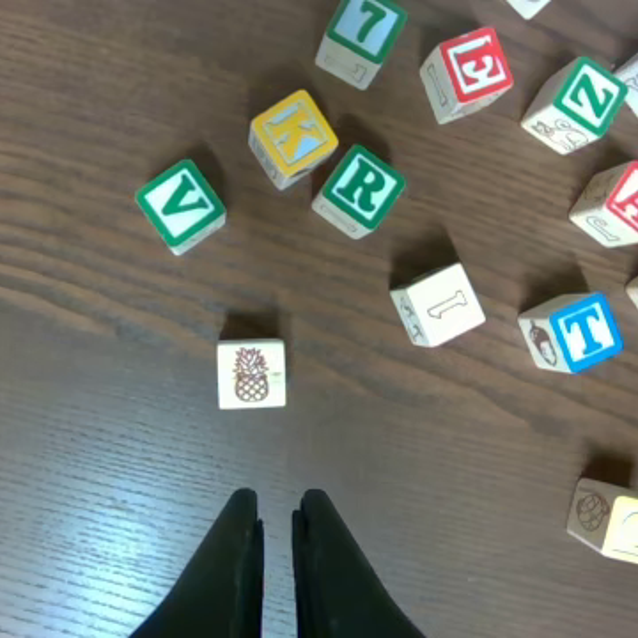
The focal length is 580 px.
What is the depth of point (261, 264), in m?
0.288
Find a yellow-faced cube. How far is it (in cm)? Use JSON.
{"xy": [295, 142], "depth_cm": 25.8}
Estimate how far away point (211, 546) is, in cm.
7.3
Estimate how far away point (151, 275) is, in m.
0.284
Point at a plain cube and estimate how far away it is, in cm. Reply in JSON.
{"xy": [436, 300], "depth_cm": 26.5}
